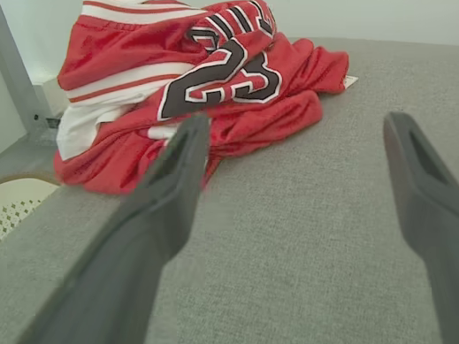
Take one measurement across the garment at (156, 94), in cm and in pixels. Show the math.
True size: about 19.1 cm
Edges: (66, 93), (318, 98)
Apparent size = sqrt((318 - 66)^2 + (98 - 93)^2) = 252 px
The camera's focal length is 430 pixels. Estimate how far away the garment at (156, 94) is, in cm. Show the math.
Depth = focal length * true size / apparent size = 430 * 19.1 / 252 = 32.6 cm
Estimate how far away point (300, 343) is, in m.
0.217
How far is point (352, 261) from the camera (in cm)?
24.9
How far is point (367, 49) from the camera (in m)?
0.502
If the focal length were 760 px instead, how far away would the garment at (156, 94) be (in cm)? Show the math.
Depth = focal length * true size / apparent size = 760 * 19.1 / 252 = 57.6 cm
